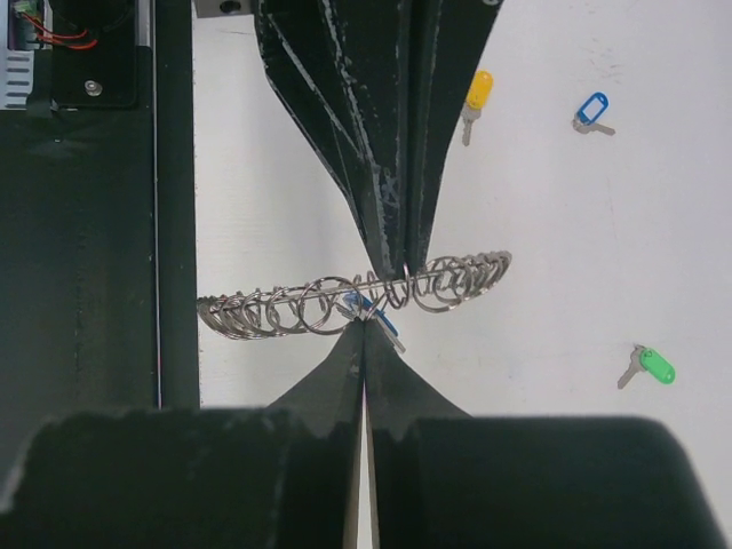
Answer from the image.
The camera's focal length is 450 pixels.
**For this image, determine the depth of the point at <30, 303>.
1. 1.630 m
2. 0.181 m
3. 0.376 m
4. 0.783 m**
3.

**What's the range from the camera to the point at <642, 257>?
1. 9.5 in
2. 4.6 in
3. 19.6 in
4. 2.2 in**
3.

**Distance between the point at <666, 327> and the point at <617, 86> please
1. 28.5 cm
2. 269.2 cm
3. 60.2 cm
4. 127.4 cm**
1.

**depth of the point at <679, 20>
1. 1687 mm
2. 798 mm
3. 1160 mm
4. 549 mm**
4.

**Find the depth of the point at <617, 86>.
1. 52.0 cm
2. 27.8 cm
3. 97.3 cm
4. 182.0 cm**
1.

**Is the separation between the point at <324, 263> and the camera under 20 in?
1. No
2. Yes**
2.

